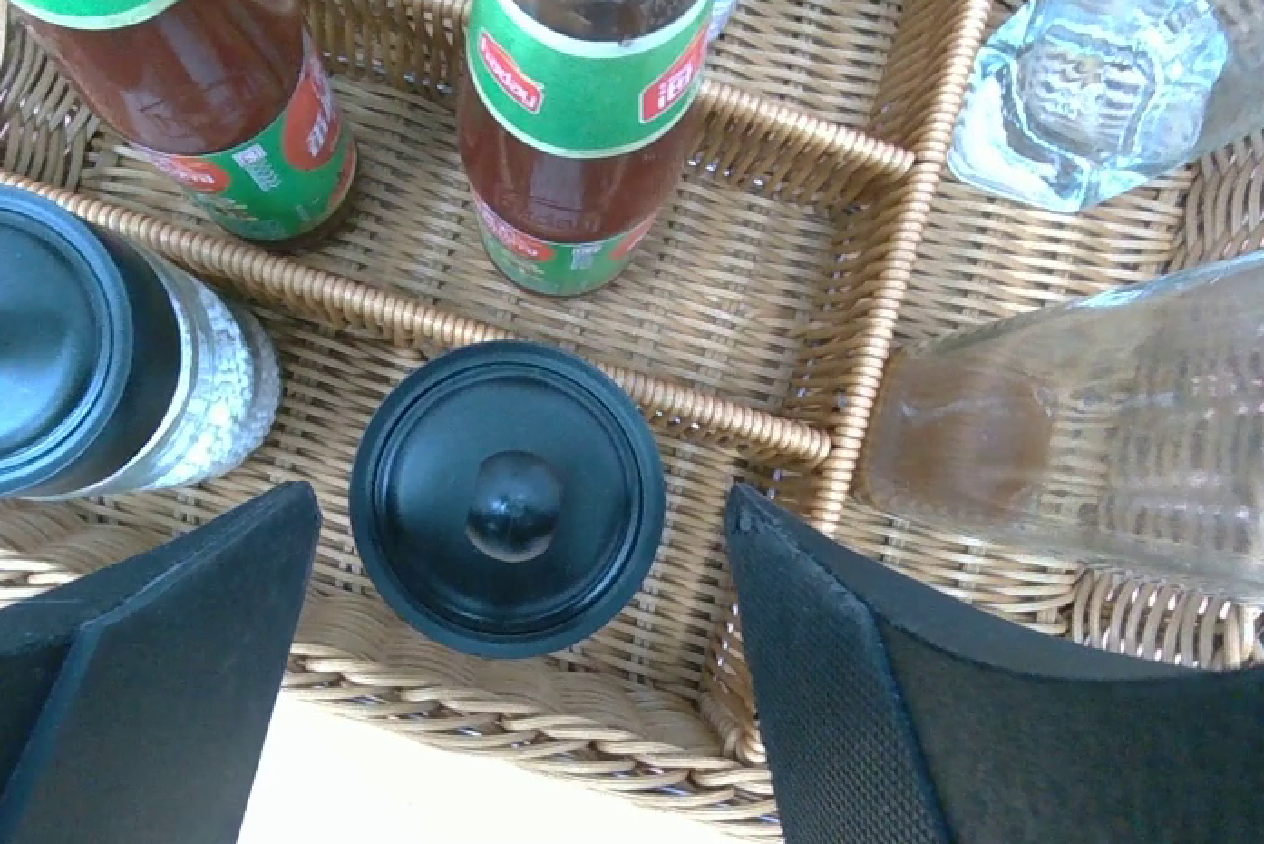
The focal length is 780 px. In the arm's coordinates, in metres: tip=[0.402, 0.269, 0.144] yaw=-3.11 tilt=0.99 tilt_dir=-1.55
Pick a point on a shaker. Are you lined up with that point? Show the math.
Shaker: at (38, 371)
Where the gripper would land if lowered vertically: (511, 505)
Gap right in the image ~ -0.089 m
Gap up in the image ~ 0.025 m
Image right, in the arm's axes = (cos(yaw), sin(yaw)) = (cos(-3.11), sin(-3.11)) = (-1.000, -0.032)
Image up, in the arm's axes = (-sin(yaw), cos(yaw)) = (0.032, -1.000)
Move = gap right * image right + gap up * image up = -0.089 * (-1.000, -0.032) + 0.025 * (0.032, -1.000) = (0.090, -0.022) m
Target = tip + move = (0.402, 0.269) + (0.090, -0.022) = (0.492, 0.247) m
Distance to move = sqrt(0.090**2 + (-0.022)**2) = 0.093 m
Lined up (within 0.02 m)? 0.093 >= 0.02, so no
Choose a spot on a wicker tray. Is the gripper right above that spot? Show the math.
Wicker tray: at (738, 331)
Where the gripper would land if lowered vertically: (511, 505)
Gap right in the image ~ 0.075 m
Gap up in the image ~ 0.059 m
Image right, in the arm's axes = (cos(yaw), sin(yaw)) = (cos(-3.11), sin(-3.11)) = (-1.000, -0.032)
Image up, in the arm's axes = (-sin(yaw), cos(yaw)) = (0.032, -1.000)
Move = gap right * image right + gap up * image up = 0.075 * (-1.000, -0.032) + 0.059 * (0.032, -1.000) = (-0.073, -0.061) m
Target = tip + move = (0.402, 0.269) + (-0.073, -0.061) = (0.329, 0.208) m
Distance to move = sqrt((-0.073)**2 + (-0.061)**2) = 0.095 m
Lined up (within 0.02 m)? 0.095 >= 0.02, so no
